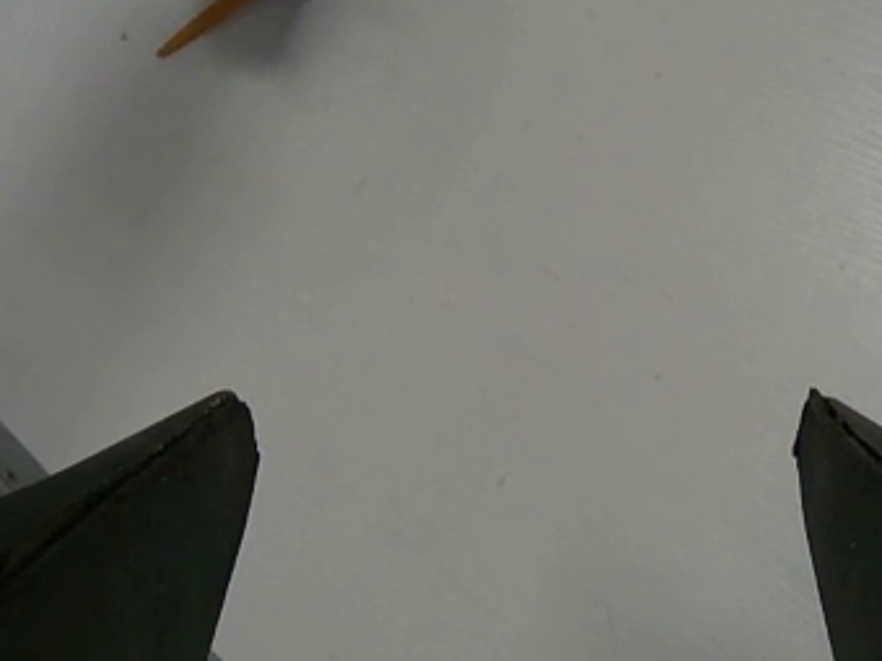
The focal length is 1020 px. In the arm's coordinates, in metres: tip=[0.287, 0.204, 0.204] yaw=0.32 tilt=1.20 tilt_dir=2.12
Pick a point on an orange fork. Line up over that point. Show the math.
Orange fork: pixel (219, 14)
Where the gripper would land: (851, 496)
Gap right in the picture: about -0.293 m
Gap up in the picture: about 0.239 m
Picture right, in the arm's axes = (cos(yaw), sin(yaw)) = (cos(0.32), sin(0.32)) = (0.949, 0.315)
Picture up, in the arm's axes = (-sin(yaw), cos(yaw)) = (-0.315, 0.949)
Move = gap right * picture right + gap up * picture up = -0.293 * (0.949, 0.315) + 0.239 * (-0.315, 0.949) = (-0.353, 0.135) m
Target = tip + move = (0.287, 0.204) + (-0.353, 0.135) = (-0.066, 0.339) m
Length of the move = sqrt((-0.353)^2 + 0.135^2) = 0.378 m
Already lined up (within 0.02 m)? 0.378 >= 0.02, so no
